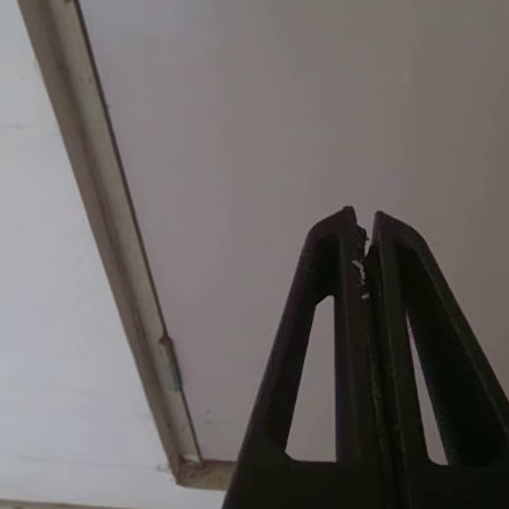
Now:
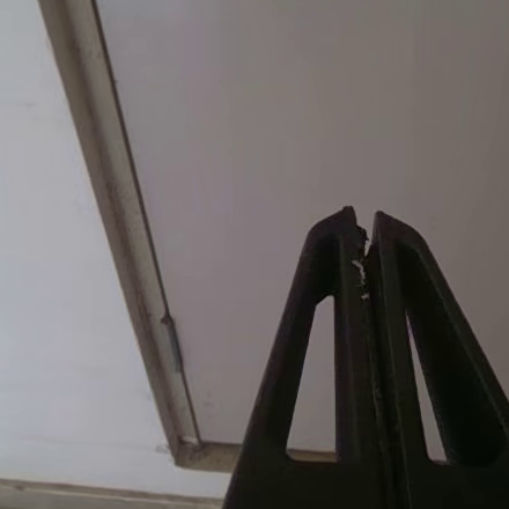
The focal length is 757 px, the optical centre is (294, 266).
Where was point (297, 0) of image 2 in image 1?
[291, 18]
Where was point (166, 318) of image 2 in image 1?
[163, 338]
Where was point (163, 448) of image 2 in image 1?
[164, 467]
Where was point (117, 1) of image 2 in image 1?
[106, 22]
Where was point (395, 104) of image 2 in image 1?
[393, 121]
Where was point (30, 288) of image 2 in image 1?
[24, 311]
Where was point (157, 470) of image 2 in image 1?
[158, 489]
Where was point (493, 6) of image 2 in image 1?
[493, 21]
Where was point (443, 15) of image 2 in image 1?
[442, 31]
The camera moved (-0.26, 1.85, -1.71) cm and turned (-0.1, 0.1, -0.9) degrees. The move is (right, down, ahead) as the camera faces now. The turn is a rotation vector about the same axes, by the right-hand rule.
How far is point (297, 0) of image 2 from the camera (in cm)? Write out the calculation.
Match in image 1: (291, 18)
Lens distortion: small
Without the rotation = (291, 18) rotated by (0.1, -0.1, 0.9) degrees = (294, 17)
Disparity in y = 17 − 0 = 17 px
Pixels from centre = 17 − 266 = -249 px
Depth = (focal length × move down − pixels from centre × move ahead) / disparity = (757 × 1.85 − (-249) × (-1.71)) / 17 = (1400.45 − 425.79) / 17 = 974.66 / 17 = 57.3 cm
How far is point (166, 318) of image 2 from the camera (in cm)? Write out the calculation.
Match in image 1: (163, 338)
Lens distortion: small
Without the rotation = (163, 338) rotated by (0.1, -0.1, 0.9) degrees = (161, 335)
Disparity in y = 335 − 318 = 17 px
Pixels from centre = 335 − 266 = 69 px
Depth = (focal length × move down − pixels from centre × move ahead) / disparity = (757 × 1.85 − 69 × (-1.71)) / 17 = (1400.45 − (-117.99)) / 17 = 1518.44 / 17 = 89.3 cm
